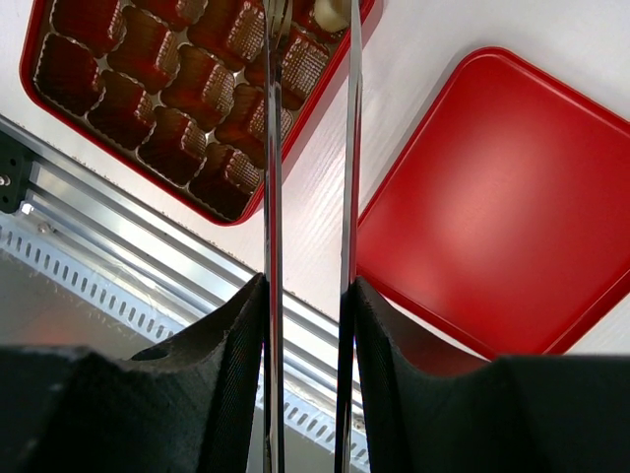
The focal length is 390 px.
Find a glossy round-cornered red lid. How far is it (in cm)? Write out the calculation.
Pixel: (495, 226)
Edges: (448, 333), (587, 99)
Size in the image = sqrt((587 - 448)**2 + (333 - 99)**2) = 272 px
Physical size ~ 19.0 cm
Depth = focal length * physical size / size in the image = 390 * 19.0 / 272 = 27.2 cm
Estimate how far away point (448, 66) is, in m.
0.250
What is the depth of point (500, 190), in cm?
26.7
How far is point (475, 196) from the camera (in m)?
0.272
